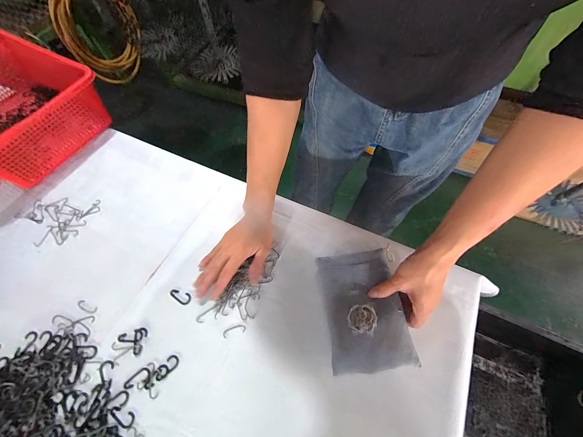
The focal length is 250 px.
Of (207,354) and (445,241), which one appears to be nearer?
(445,241)

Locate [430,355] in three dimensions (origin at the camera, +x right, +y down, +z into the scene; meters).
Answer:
(0.196, 0.192, 0.346)

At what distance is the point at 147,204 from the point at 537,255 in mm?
1426

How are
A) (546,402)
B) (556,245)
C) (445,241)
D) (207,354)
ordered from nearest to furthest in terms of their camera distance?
(445,241) → (207,354) → (546,402) → (556,245)

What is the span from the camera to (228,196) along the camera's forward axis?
18.95 inches

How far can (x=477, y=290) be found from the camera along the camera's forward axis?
392 mm

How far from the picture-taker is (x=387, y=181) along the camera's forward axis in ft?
1.955

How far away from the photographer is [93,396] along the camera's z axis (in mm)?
337

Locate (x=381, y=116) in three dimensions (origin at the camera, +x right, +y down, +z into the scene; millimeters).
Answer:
(164, -187, 451)

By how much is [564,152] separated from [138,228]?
58.8 cm

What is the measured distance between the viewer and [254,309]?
0.387 m

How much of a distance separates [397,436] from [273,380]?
170mm

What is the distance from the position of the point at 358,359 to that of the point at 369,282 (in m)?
0.105

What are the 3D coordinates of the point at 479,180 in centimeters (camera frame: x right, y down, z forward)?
(21.5, -4.3, 28.1)

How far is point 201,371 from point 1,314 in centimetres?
34.1

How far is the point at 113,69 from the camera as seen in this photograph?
1.203 m

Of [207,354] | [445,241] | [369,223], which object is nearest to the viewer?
[445,241]

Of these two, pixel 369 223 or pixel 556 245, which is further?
pixel 556 245

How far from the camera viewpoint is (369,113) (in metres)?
0.467

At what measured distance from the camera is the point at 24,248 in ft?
1.433

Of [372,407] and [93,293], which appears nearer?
[372,407]

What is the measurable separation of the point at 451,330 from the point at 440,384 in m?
0.075

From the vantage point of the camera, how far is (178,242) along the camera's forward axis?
0.442 m
